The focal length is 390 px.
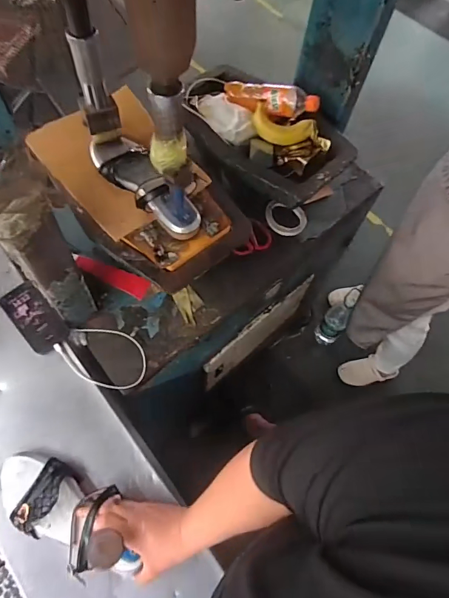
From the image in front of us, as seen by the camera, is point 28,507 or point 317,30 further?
point 317,30

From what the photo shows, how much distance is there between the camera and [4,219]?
48.9 cm

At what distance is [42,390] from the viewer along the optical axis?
2.314ft

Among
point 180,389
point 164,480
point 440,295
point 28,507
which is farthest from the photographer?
point 180,389

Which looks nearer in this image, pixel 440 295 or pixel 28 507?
pixel 28 507

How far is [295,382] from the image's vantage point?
1.628 metres

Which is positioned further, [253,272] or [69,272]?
[253,272]

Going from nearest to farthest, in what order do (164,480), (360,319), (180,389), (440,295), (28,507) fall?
(28,507) → (164,480) → (440,295) → (360,319) → (180,389)

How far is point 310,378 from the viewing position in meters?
1.637

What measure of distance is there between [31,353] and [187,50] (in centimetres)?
57.6

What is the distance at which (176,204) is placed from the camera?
665mm

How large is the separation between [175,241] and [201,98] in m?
0.418

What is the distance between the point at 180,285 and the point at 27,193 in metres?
0.301

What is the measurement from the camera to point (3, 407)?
2.268 ft

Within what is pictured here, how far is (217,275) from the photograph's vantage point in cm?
90.7

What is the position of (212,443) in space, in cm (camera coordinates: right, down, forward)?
(-4.7, 54.2, 147.1)

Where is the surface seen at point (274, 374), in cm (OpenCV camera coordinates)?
(20.7, 31.3, 163.1)

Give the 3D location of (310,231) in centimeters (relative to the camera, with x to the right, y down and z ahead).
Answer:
(21.2, -16.6, 97.4)

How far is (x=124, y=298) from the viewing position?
2.806 feet

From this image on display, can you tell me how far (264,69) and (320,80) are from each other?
1365mm

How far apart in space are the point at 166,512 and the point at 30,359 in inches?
14.86

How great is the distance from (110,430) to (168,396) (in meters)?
0.780

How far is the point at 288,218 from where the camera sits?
0.972m
